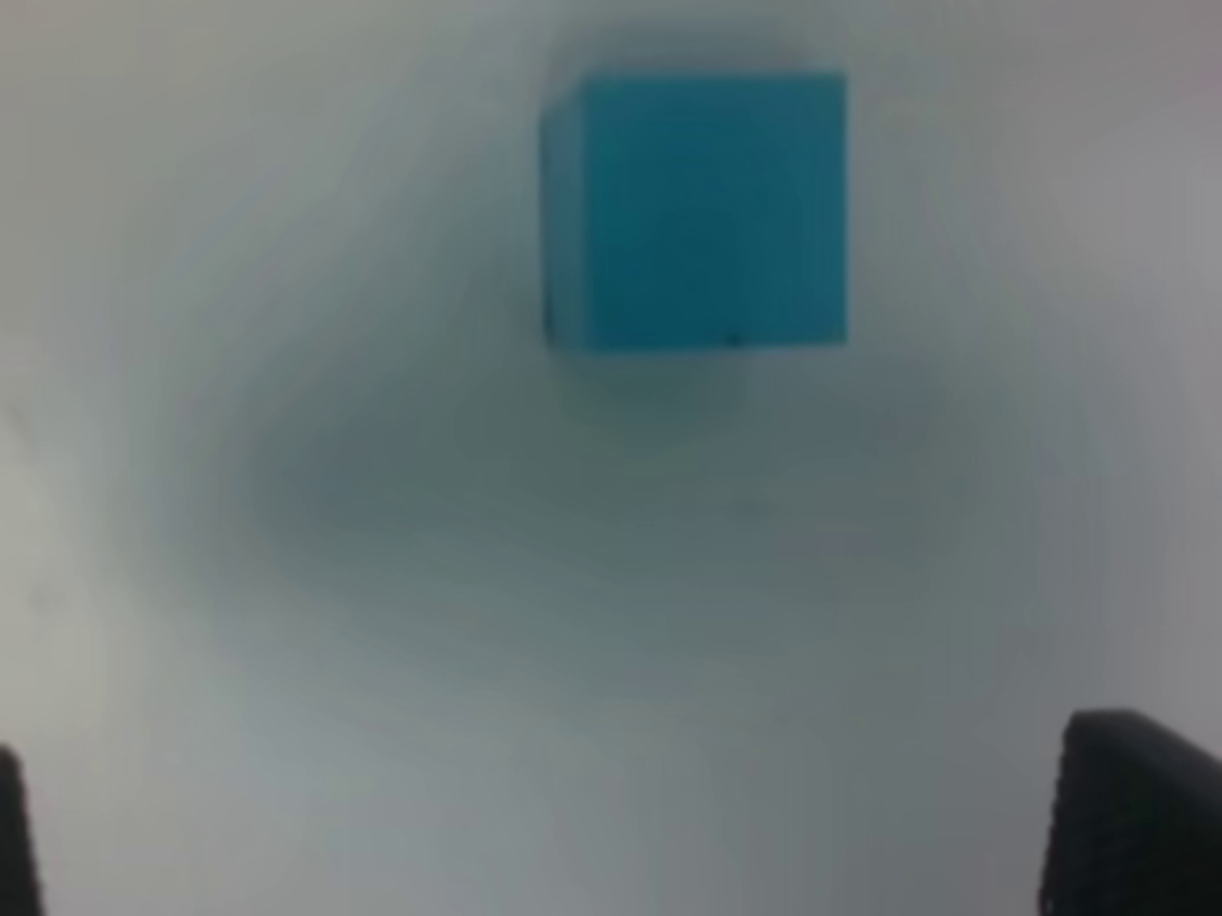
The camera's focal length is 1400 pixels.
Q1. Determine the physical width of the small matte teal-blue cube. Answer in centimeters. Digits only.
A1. 4.4

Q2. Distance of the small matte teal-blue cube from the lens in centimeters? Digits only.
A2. 19.6

